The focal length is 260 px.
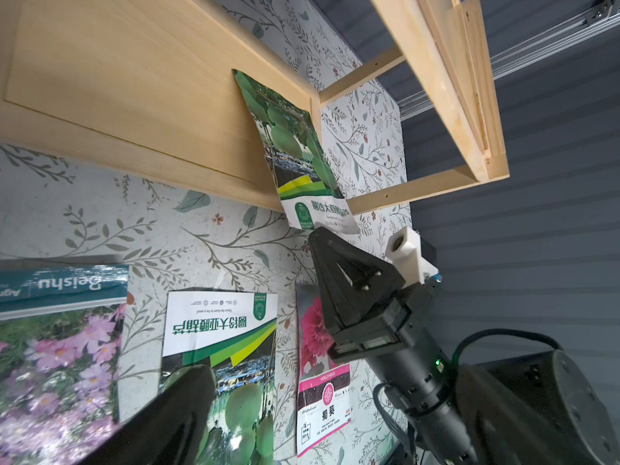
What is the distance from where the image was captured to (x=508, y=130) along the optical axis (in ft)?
1.900

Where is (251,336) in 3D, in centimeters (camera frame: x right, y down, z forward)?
(-5.6, 9.6, 26.2)

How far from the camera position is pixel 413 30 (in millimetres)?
84

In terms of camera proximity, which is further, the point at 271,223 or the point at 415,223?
the point at 415,223

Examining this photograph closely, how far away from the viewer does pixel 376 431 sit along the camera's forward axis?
39.8 cm

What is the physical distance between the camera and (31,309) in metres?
0.160

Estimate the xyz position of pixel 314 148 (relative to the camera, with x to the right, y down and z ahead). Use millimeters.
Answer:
(6, -90, 302)

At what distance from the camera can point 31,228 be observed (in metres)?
0.168

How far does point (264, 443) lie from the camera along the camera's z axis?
255mm

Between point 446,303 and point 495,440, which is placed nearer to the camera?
point 495,440

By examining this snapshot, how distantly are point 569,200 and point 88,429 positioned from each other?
0.765 m

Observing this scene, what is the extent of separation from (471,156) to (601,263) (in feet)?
1.788

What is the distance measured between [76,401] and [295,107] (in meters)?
0.314

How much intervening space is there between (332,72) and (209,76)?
0.907 feet

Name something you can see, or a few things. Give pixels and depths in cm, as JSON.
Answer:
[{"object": "seed bag", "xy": [293, 148], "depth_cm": 27.4}]

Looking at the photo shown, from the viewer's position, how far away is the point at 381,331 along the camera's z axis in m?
0.190

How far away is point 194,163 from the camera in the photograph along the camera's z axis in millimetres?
225

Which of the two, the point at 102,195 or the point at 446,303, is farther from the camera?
the point at 446,303
